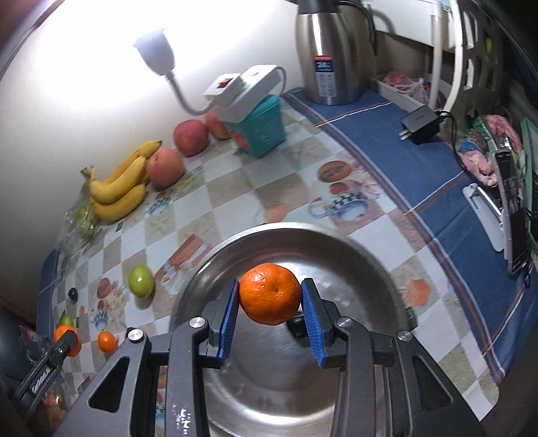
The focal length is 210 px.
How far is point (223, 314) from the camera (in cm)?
8.2
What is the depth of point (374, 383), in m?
0.043
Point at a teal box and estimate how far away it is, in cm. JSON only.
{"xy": [260, 132], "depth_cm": 28.9}
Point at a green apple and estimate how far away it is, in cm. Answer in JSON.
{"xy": [141, 276], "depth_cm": 23.6}
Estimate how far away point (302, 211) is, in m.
0.256
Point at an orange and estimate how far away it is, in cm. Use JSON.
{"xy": [269, 290], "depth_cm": 10.4}
